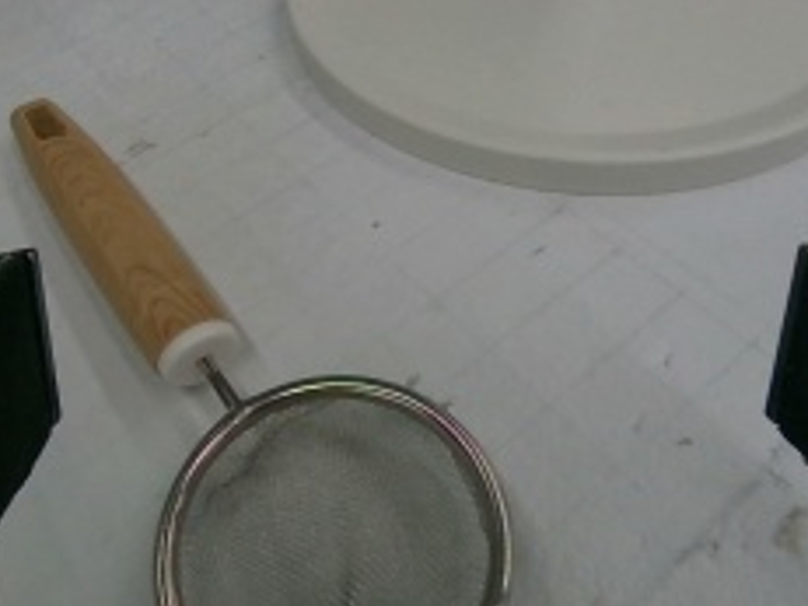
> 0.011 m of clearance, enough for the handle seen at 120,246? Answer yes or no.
No
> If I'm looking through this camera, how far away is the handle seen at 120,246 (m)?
0.192
